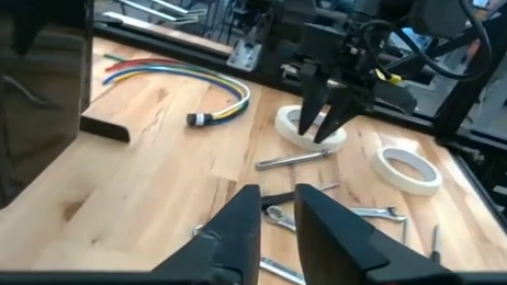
Q1. How far from the tips of my gripper is the tape roll at (423, 186) in mm? Roughly is fine. Leave out the unit.
A1. 443

Q2. Would you say the screwdriver at (271, 201) is less than 100 millimetres from the gripper's fingertips? (yes/no)
A2. No

